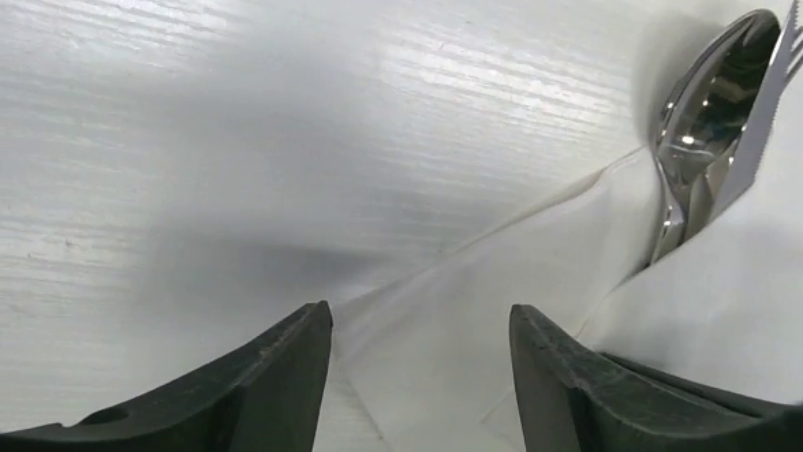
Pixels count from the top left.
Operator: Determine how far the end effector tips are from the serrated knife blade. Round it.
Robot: approx 16 cm
